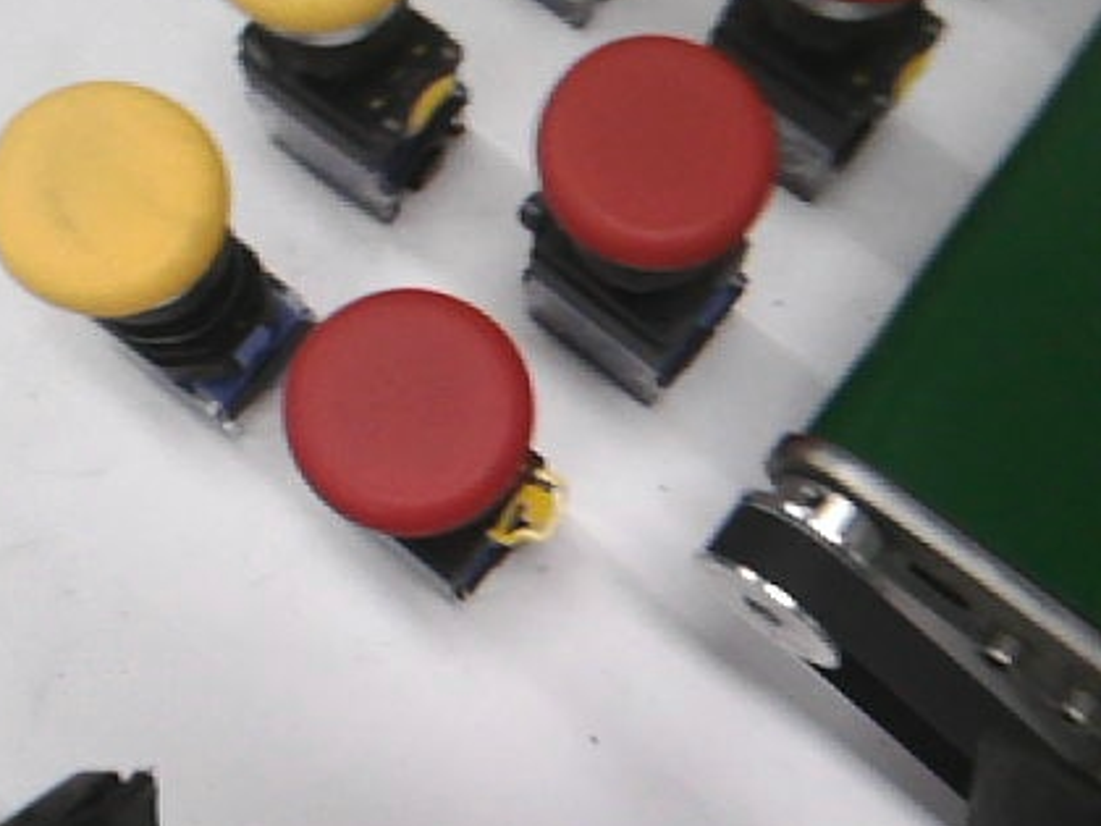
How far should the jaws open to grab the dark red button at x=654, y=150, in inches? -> 1.5 inches.
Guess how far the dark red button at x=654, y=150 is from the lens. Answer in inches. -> 7.9 inches.
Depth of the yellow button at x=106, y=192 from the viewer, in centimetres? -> 19.9 centimetres.
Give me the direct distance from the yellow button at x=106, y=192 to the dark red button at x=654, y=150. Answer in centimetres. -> 8.5 centimetres.
